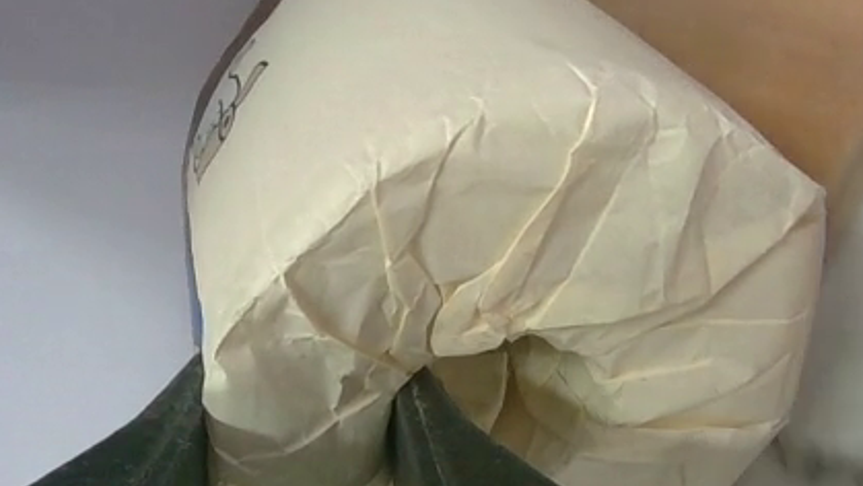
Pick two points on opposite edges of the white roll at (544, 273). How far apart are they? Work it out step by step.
True span ≈ 9.8 cm
Edge pixels: (200, 302), (822, 250)
Span in the image = sqrt((822 - 200)^2 + (302 - 250)^2) = 624 px
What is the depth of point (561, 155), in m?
0.11
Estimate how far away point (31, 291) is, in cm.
53.8
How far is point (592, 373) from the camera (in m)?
0.13
